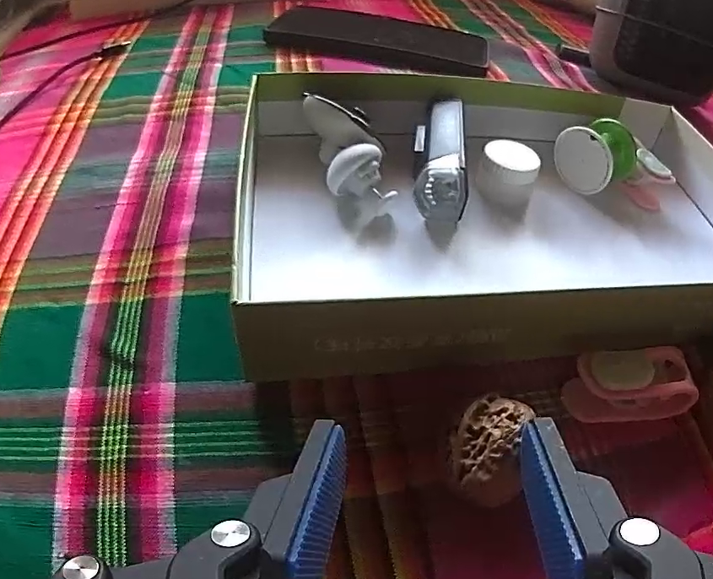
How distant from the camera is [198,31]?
0.36 meters

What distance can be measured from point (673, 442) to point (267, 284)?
15.3 centimetres

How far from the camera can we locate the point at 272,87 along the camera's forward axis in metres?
0.23

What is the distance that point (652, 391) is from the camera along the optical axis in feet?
0.46

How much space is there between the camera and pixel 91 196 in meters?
0.22

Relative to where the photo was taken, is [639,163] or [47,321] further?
[639,163]

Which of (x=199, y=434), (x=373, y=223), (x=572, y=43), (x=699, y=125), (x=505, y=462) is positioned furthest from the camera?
(x=572, y=43)

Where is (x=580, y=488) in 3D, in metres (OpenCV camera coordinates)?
(0.040, 0.037, 0.084)

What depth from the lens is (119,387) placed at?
0.507 feet

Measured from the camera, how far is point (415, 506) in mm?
135

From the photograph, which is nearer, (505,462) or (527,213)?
(505,462)

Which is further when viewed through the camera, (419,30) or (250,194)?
(419,30)

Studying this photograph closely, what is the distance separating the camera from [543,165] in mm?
253

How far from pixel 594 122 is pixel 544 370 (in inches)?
5.88

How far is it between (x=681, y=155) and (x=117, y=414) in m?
0.30

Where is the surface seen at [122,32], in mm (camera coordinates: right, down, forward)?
(-201, -211, 364)

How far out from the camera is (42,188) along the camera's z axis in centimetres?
22.0

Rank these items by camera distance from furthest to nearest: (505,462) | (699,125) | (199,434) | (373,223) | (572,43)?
(572,43) > (699,125) > (373,223) > (199,434) > (505,462)

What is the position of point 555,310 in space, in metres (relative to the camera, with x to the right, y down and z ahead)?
(0.059, 0.006, 0.146)

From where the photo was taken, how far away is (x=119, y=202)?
0.21 m

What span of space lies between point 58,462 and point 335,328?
97mm

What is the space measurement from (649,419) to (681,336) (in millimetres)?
40

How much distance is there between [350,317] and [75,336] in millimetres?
104
